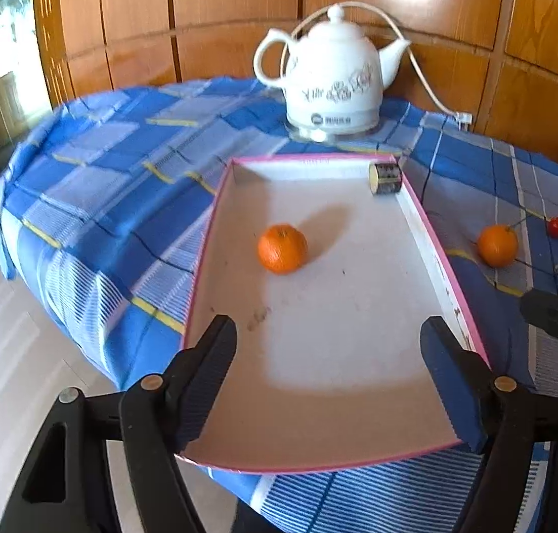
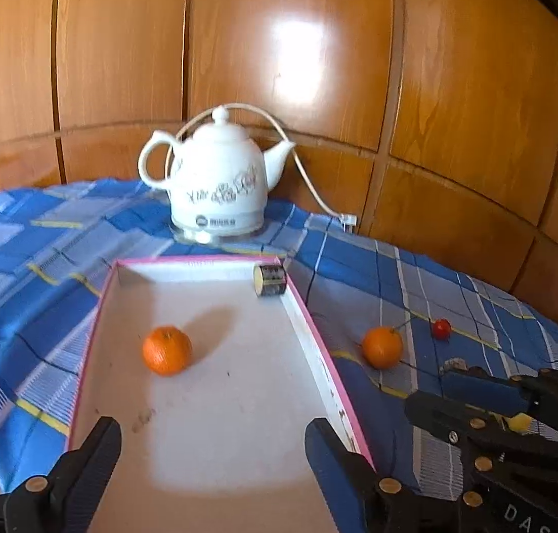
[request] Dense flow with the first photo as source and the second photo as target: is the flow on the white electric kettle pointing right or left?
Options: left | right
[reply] left
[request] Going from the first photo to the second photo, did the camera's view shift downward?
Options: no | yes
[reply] no
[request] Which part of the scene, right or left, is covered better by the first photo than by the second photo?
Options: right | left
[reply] left
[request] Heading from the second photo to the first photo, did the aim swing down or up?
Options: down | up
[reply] down
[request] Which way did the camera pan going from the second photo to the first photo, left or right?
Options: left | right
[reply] left
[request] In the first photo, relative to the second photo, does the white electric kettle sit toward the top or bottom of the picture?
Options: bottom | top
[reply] top
